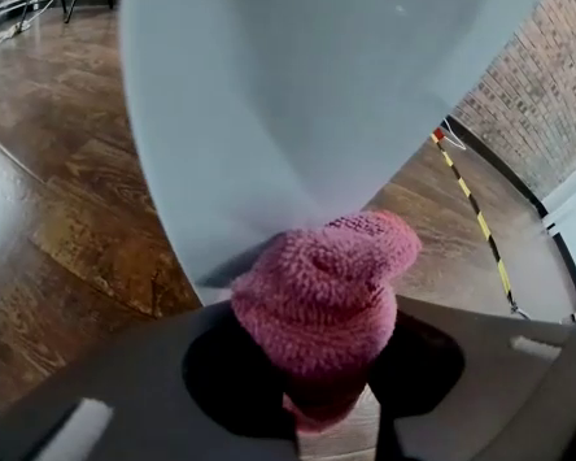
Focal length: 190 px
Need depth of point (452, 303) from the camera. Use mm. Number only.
268

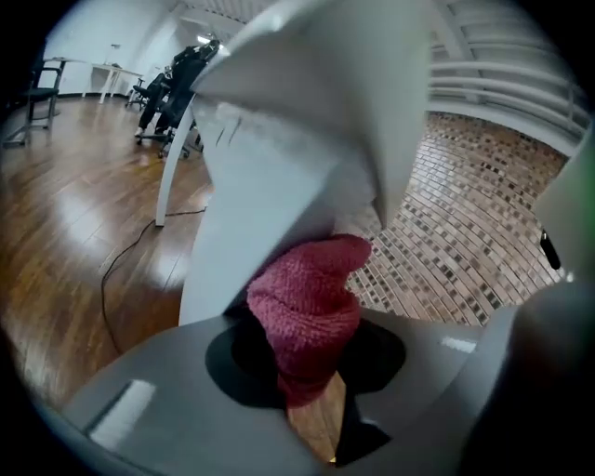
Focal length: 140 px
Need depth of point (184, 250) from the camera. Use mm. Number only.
669

